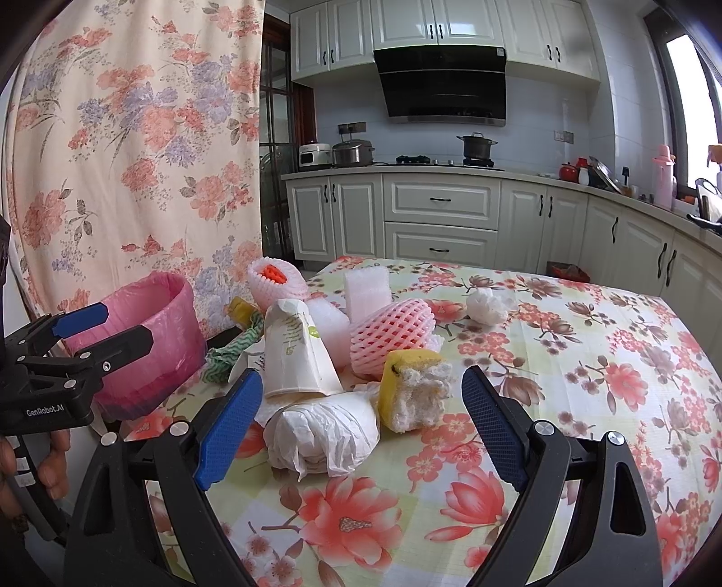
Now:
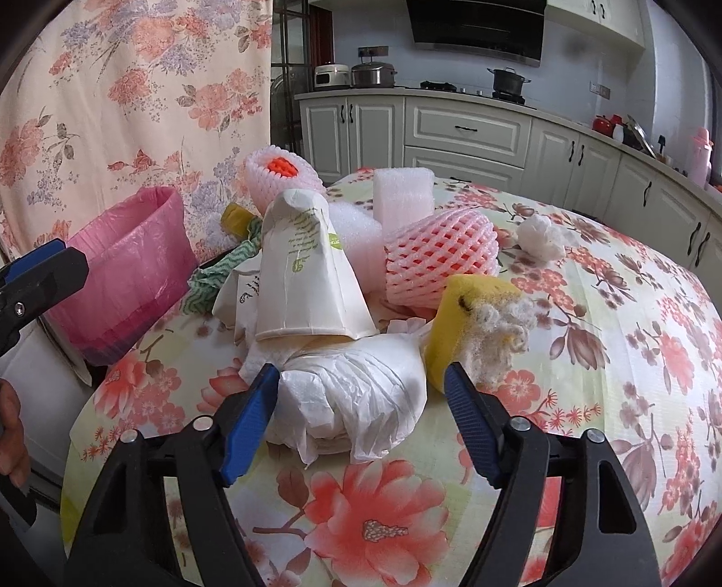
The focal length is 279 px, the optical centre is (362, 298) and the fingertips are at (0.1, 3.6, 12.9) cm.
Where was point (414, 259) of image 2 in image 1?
[368, 341]
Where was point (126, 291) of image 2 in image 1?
[150, 361]
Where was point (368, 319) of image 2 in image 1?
[337, 383]
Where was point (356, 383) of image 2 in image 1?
[325, 418]
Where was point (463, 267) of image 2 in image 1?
[403, 344]
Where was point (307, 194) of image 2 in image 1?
[293, 303]
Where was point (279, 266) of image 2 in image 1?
[277, 351]
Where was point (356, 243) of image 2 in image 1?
[330, 332]
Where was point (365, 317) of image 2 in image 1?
[335, 382]
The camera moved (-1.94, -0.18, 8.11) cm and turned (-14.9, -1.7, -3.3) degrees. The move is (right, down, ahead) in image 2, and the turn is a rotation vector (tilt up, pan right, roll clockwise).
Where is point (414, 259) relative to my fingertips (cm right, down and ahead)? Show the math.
Same point in image 1: (368, 341)
Lens distortion: small
With the camera's turn undone = (368, 341) rotated by (14.9, 1.7, 3.3) degrees = (376, 269)
Shift in x = 376 − 414 = -38 px
Pixels from centre = 376 − 362 = 14 px
Depth = (focal length × move right − pixels from centre × move ahead) / shift = (279 × (-1.94) − 14 × 8.11) / (-38) = (-541.26 − 113.54) / (-38) = -654.8 / (-38) = 17.2 cm
Right of the camera = (x − centre x) × depth / focal length = (414 − 362) × 17.2 / 279 = 3.2 cm
Down from the camera = (y − centre y) × depth / focal length = (259 − 298) × 17.2 / 279 = -2.4 cm
From the fingertips = (right, down, depth) − fingertips = (3.2, -2.4, 17.2) − (0.1, 3.6, 12.9) = (3.1, -6.0, 4.3) cm
Between the fingers? no
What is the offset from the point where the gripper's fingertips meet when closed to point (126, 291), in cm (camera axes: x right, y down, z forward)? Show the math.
Same point in image 1: (150, 361)
Lens distortion: too large to triangulate
Depth ≈ 21.1 cm
Right of the camera ≈ -24.4 cm
Down from the camera ≈ -0.7 cm
From the fingertips = (right, down, depth) − fingertips = (-24.4, -0.7, 21.1) − (0.1, 3.6, 12.9) = (-24.5, -4.3, 8.2) cm
Between the fingers? no
